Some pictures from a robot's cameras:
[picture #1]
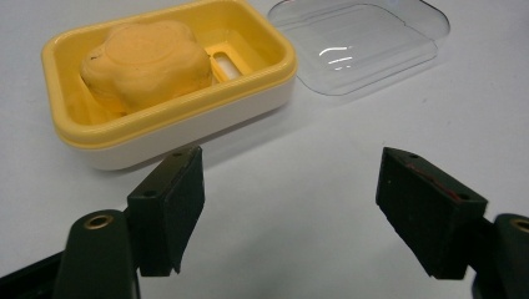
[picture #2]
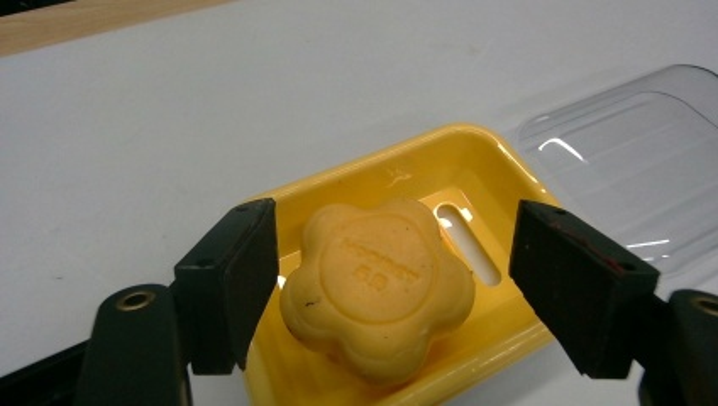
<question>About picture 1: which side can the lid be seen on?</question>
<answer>Right</answer>
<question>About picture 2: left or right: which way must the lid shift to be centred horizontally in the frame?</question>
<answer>Left</answer>
